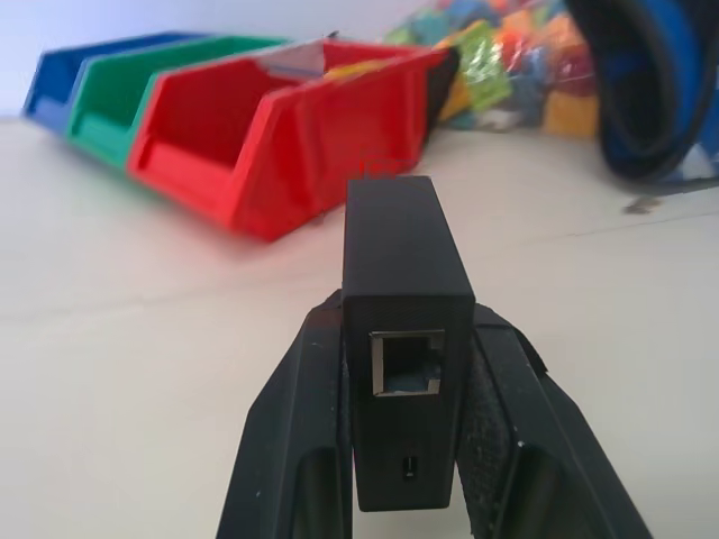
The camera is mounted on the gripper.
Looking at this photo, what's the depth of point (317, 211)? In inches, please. 11.5 inches from the camera.
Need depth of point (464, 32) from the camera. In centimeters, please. Point (464, 32) sits about 37.0 centimeters away.
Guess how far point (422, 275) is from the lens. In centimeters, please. Approximately 7.1 centimeters.
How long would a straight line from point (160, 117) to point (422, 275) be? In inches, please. Roughly 11.2 inches.
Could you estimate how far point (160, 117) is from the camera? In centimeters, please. Approximately 29.4 centimeters.
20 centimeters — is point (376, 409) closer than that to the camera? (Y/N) Y
